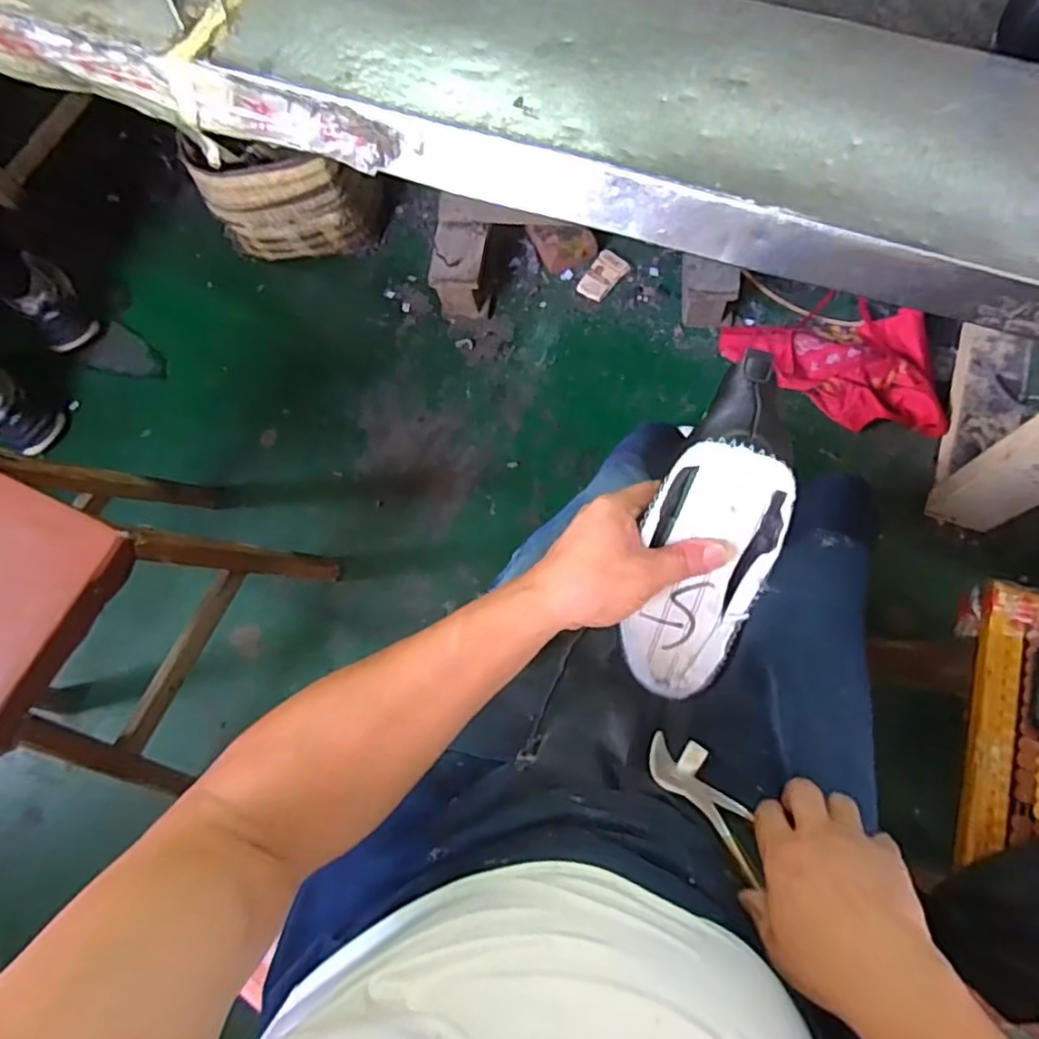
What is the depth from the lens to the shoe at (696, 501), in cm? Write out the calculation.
Edge pixels: (775, 378), (629, 671)
Real span parallel to the image plane ≈ 23.6 cm
Apparent span = √((775 - 629)² + (671 - 378)²) = 327 px
Focal length ≈ 650 px
Depth = focal length · real span / apparent span = 650 · 23.6 / 327 = 46.9 cm
